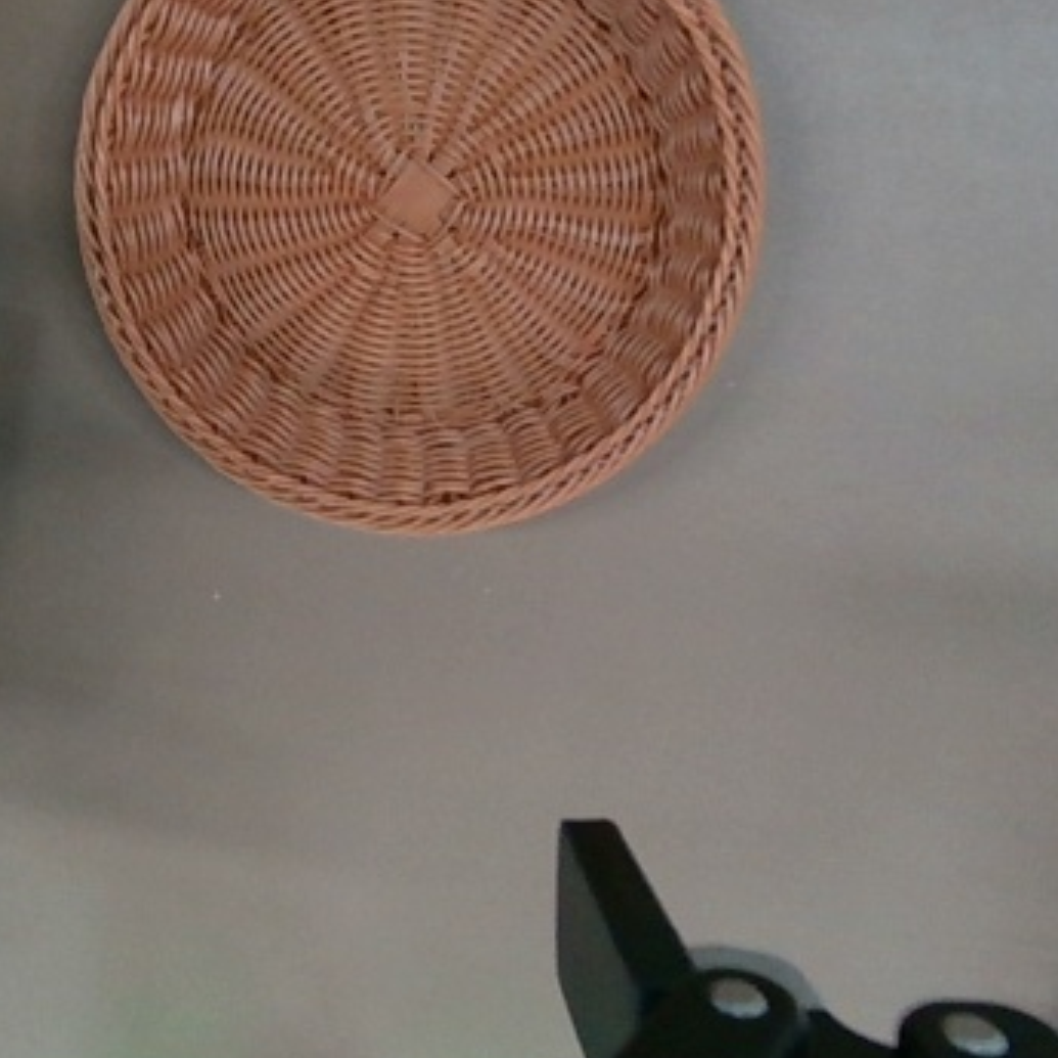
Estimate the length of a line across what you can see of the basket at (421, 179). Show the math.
Actual size ~ 29.1 cm
Edges: (78, 184), (762, 184)
Size in the image = 762 - 78 = 684 px
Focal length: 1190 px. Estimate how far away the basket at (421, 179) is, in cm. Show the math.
Depth = focal length * actual size / size in the image = 1190 * 29.1 / 684 = 50.6 cm
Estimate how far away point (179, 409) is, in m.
0.544
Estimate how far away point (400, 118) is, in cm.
53.6
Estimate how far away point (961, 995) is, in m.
0.641
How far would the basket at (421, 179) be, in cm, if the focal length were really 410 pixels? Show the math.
Depth = focal length * actual size / size in the image = 410 * 29.1 / 684 = 17.4 cm
